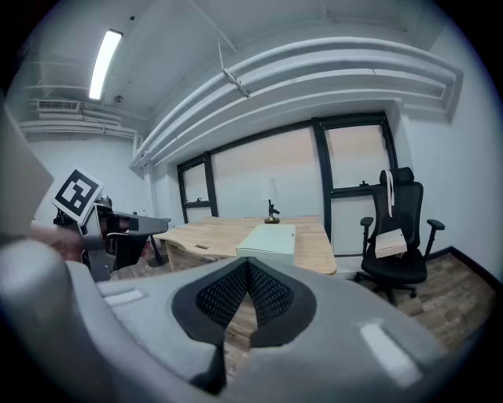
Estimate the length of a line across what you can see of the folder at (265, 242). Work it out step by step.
True span: about 23.6 cm
Edges: (242, 241), (295, 244)
Span in the image = sqrt((295 - 242)^2 + (244 - 241)^2) = 53 px
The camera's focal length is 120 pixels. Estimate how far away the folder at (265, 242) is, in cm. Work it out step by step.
Depth = focal length * true span / span in the image = 120 * 23.6 / 53 = 53.4 cm
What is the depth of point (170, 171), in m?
2.089
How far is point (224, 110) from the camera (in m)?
1.106
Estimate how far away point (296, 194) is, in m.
1.365
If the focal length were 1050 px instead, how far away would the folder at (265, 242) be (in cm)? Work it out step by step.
Depth = focal length * true span / span in the image = 1050 * 23.6 / 53 = 467.5 cm
